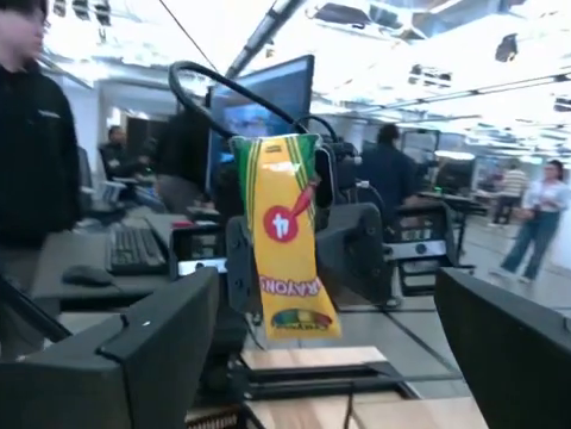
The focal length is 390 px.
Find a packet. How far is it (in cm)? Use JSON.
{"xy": [274, 159], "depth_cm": 16.5}
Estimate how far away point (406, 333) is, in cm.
323.6
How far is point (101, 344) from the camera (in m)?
0.06
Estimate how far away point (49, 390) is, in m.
0.04
